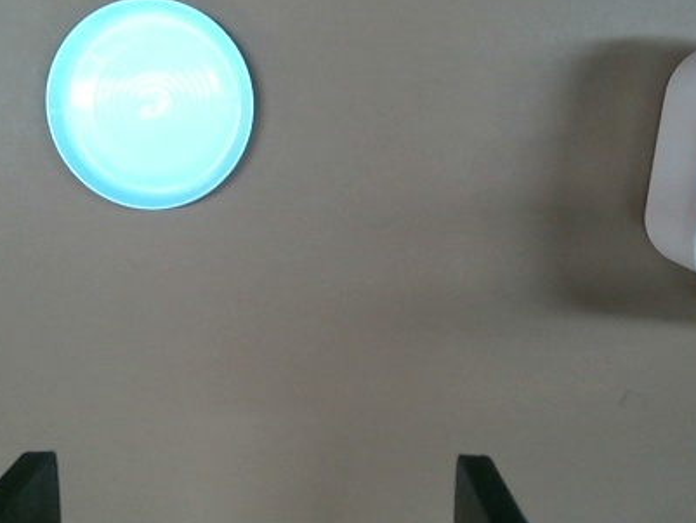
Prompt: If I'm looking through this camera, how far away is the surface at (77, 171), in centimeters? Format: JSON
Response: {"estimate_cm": 59.3}

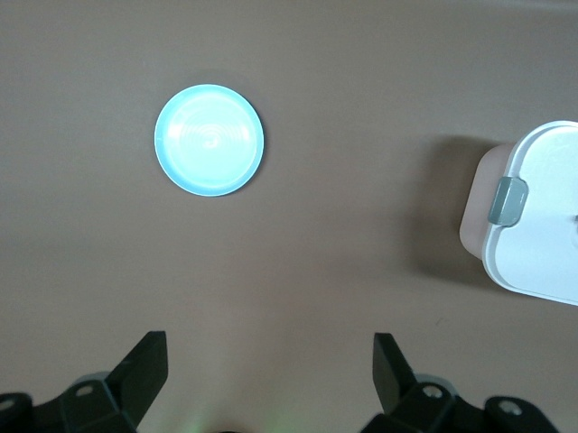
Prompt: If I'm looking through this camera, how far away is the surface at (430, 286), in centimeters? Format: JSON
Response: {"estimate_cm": 64.4}

